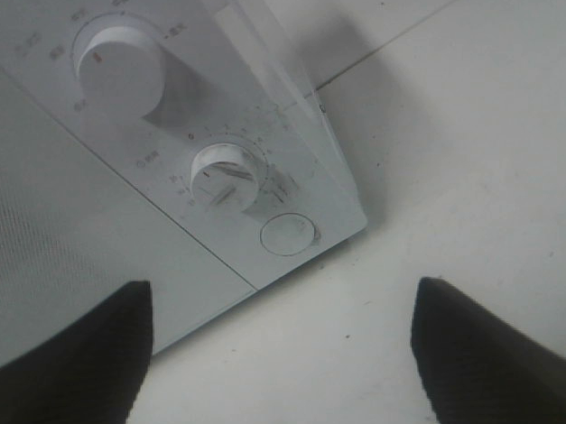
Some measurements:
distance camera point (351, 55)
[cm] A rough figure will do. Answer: Roughly 51 cm from the viewpoint.
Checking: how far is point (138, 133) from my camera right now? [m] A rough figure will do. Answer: I'd say 0.23 m.
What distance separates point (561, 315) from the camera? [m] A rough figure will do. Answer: That's 0.21 m.
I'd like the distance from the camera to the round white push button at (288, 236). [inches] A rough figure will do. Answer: Estimated at 11 in.
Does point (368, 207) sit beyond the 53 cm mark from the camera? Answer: nope
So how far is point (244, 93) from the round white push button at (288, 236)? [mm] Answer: Estimated: 102 mm.
